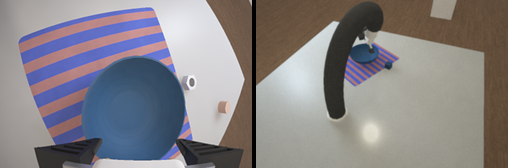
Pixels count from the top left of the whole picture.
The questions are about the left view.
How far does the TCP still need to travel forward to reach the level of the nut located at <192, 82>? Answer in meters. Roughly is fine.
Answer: 0.20 m
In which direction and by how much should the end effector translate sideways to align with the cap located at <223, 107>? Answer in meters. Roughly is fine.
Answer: 0.25 m right
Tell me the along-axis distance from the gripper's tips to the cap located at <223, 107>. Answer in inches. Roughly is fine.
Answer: 10 in
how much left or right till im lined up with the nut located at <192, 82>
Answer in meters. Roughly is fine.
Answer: 0.12 m right
